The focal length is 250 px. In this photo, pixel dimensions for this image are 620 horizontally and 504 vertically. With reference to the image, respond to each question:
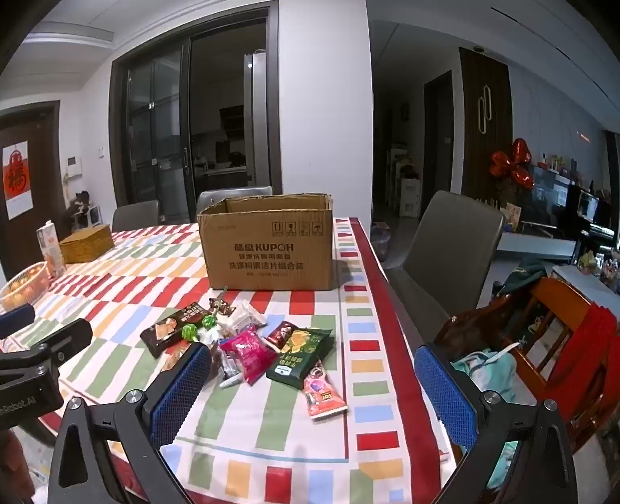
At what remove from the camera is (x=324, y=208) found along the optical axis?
52.1cm

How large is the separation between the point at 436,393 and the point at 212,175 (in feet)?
13.160

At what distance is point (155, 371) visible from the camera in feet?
0.860

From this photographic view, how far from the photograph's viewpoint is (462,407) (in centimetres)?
5.7

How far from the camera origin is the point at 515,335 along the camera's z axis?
39.4 cm

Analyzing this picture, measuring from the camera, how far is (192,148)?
64.98 inches

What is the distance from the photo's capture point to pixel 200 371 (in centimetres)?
8.9

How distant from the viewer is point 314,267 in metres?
0.421

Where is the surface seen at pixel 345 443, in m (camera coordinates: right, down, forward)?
(0.033, 0.180, 0.181)

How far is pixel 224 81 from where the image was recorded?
9.969 ft

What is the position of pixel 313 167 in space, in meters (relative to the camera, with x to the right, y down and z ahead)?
(0.020, -0.552, 1.550)

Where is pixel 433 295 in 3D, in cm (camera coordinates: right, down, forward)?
(44.8, 15.2, 80.5)

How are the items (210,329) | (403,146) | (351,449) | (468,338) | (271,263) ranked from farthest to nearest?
(403,146), (468,338), (271,263), (210,329), (351,449)

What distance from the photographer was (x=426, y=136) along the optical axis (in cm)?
297.3

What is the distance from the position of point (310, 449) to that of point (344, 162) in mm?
1566

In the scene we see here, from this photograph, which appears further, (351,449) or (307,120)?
(307,120)

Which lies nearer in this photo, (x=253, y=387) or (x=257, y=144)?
(x=253, y=387)

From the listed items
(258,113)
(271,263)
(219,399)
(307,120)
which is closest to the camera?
(219,399)

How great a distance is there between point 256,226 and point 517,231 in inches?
109.52

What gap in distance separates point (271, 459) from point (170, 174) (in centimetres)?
209.5

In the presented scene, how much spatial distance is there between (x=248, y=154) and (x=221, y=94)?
2.380 meters

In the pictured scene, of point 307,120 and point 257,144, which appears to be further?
point 257,144

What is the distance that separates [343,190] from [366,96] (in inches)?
26.25
